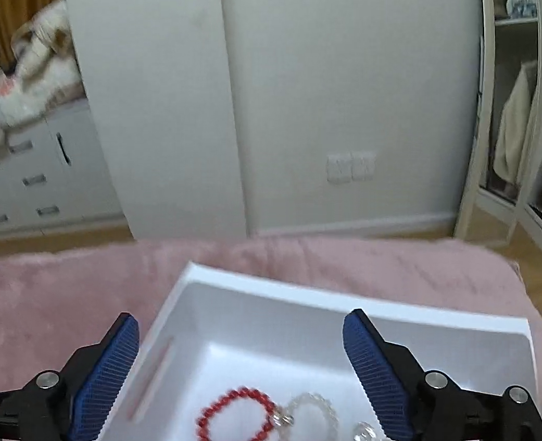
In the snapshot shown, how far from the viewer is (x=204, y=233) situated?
1021 mm

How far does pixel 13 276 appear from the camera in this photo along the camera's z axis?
36.8 centimetres

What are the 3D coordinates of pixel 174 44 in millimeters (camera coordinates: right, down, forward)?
(-218, -422, 655)

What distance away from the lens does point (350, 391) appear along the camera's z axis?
0.25 m

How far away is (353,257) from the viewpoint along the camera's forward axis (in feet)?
1.24

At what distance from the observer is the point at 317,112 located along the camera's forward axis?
0.95 m

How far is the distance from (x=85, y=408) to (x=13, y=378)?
325mm

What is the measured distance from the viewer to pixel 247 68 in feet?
2.74

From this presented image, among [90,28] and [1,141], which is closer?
[90,28]

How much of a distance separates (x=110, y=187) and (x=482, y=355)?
4.452 feet

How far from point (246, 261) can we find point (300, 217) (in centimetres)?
82.6

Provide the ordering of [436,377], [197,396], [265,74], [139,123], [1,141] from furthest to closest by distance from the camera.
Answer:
[1,141], [265,74], [139,123], [197,396], [436,377]

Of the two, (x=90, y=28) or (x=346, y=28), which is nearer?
(x=90, y=28)

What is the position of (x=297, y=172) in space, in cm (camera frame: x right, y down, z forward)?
(9.1, -16.0, 107.1)

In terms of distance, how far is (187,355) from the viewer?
0.25 metres

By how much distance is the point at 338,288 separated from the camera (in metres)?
0.34

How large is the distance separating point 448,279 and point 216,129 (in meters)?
0.67

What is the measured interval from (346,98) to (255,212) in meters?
0.51

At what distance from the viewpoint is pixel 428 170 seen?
1.12 metres

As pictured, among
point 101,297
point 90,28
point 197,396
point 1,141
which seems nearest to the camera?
point 197,396

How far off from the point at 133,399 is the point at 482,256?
436 millimetres

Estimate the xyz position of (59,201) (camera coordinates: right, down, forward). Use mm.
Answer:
(-952, -95, 1220)

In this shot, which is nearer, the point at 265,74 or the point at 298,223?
the point at 265,74
